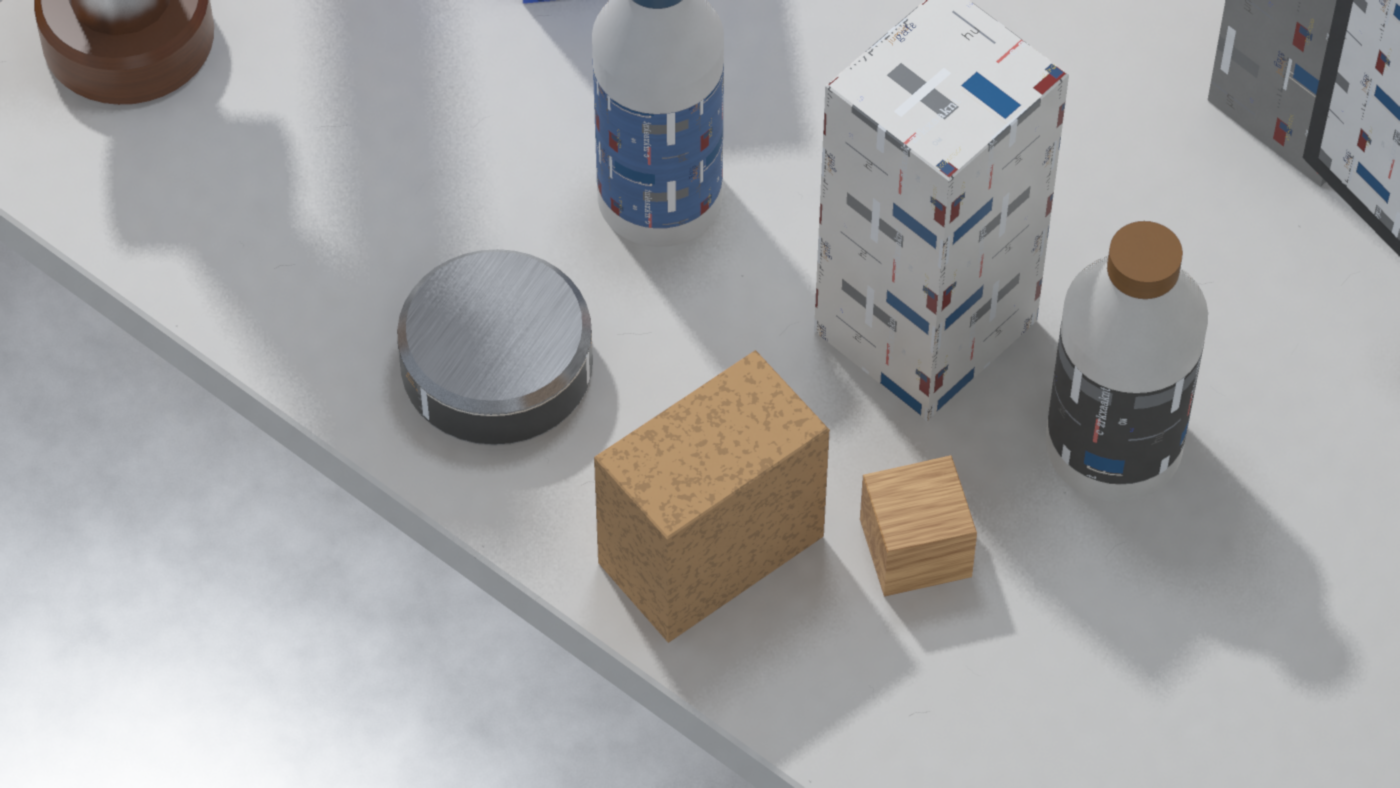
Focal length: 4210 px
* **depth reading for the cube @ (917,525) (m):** 1.78
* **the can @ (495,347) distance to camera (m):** 1.83
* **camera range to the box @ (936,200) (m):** 1.71
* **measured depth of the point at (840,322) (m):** 1.85
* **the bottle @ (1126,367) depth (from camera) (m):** 1.74
